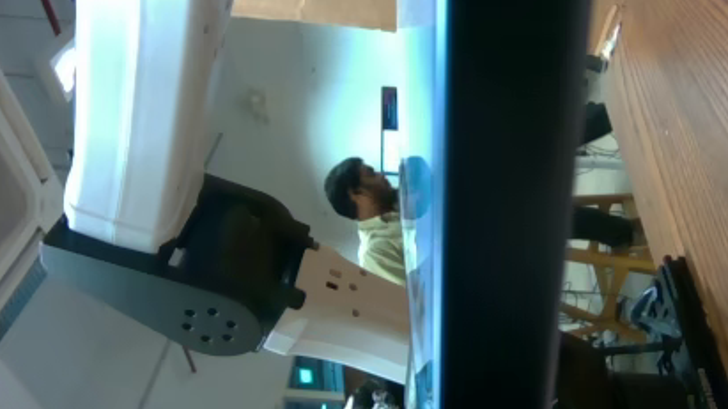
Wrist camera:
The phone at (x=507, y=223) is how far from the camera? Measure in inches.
2.2 in
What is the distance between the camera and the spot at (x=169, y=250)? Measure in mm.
330 mm
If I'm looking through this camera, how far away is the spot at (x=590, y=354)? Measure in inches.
16.6 in
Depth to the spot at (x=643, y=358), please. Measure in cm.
48.9 cm
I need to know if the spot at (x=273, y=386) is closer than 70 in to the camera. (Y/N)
N
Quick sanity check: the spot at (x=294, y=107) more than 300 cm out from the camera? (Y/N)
Y
